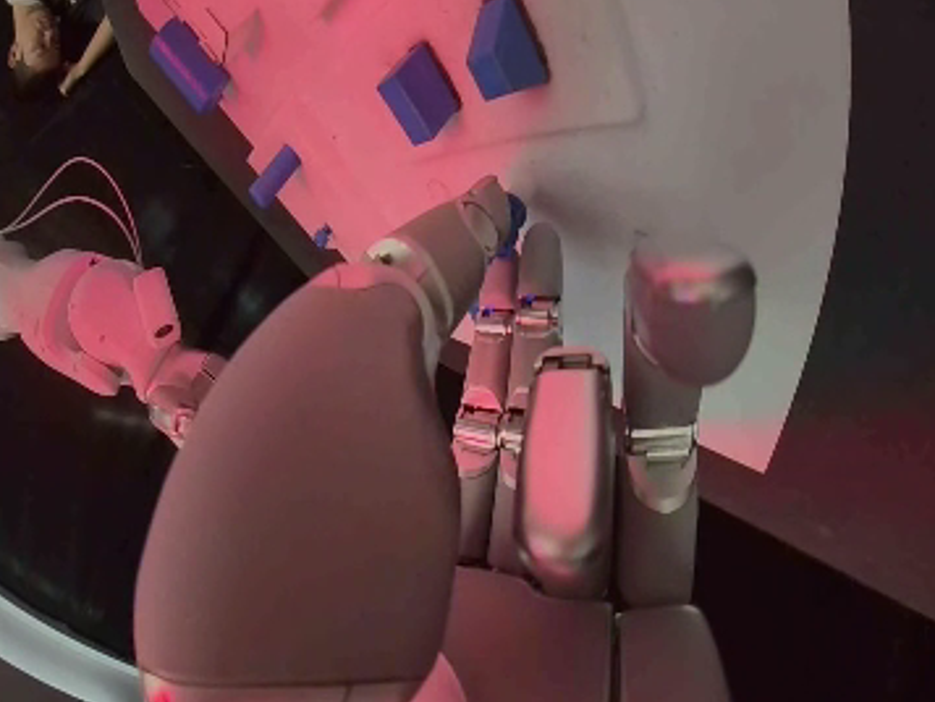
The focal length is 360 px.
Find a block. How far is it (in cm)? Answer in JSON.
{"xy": [417, 92], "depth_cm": 9.9}
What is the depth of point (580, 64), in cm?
7.4
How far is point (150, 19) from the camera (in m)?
0.22
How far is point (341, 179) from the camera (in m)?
0.22
